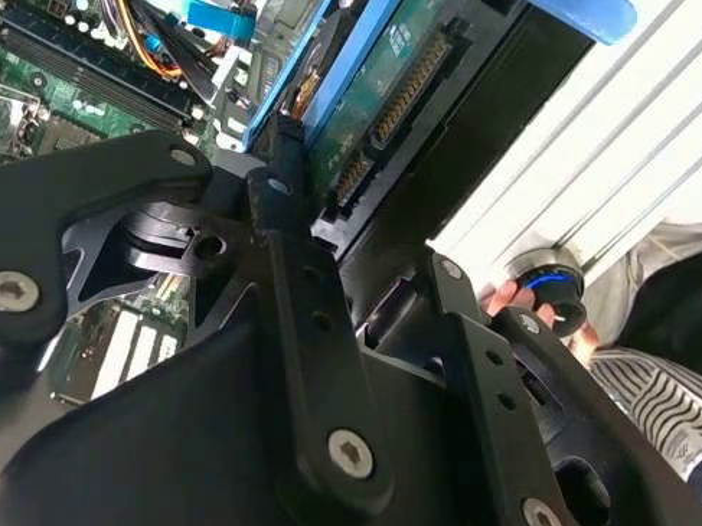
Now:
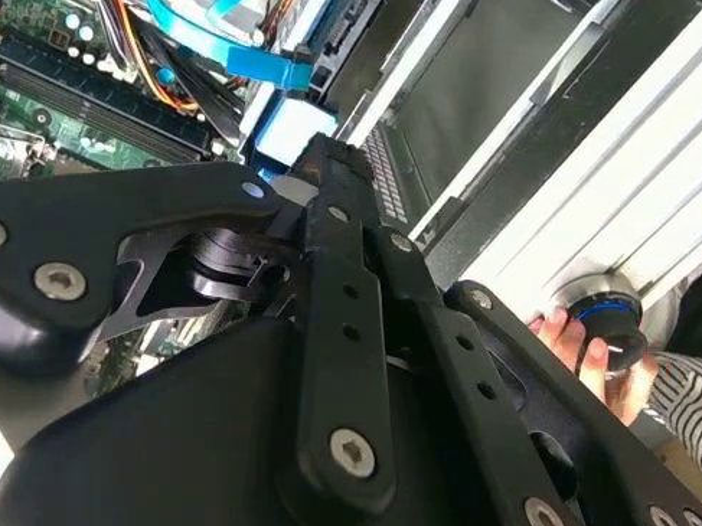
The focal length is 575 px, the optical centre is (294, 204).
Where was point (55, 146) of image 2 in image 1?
[49, 107]
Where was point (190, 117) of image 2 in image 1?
[174, 84]
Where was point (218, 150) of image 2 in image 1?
[197, 115]
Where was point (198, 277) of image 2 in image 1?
moved
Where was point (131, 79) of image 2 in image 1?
[122, 47]
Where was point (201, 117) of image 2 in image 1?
[183, 84]
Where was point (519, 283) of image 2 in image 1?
[474, 255]
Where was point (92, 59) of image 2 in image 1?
[87, 27]
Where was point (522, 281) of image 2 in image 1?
[476, 254]
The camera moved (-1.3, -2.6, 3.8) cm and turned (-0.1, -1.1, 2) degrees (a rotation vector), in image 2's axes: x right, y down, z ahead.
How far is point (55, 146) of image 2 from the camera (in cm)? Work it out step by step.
Match in image 1: (49, 107)
Lens distortion: small
Corrected for the turn = (49, 107) rotated by (0.1, 1.1, -2) degrees = (59, 115)
Disparity in y = 115 − 146 = -31 px
Pixels from centre = 115 − 204 = -89 px
Depth = (focal length × move down − pixels from centre × move ahead) ÷ disparity = (575 × (-2.6) − (-89) × 3.8) ÷ (-31) = (-1495 − (-338.2)) ÷ (-31) = -1156.8 ÷ (-31) = 37.3 cm
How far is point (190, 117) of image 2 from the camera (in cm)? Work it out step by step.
Match in image 1: (174, 84)
Lens distortion: small
Corrected for the turn = (174, 84) rotated by (0.1, 1.1, -2) degrees = (181, 87)
Disparity in y = 87 − 117 = -30 px
Pixels from centre = 87 − 204 = -117 px
Depth = (focal length × move down − pixels from centre × move ahead) ÷ disparity = (575 × (-2.6) − (-117) × 3.8) ÷ (-30) = (-1495 − (-444.6)) ÷ (-30) = -1050.4 ÷ (-30) = 35.0 cm
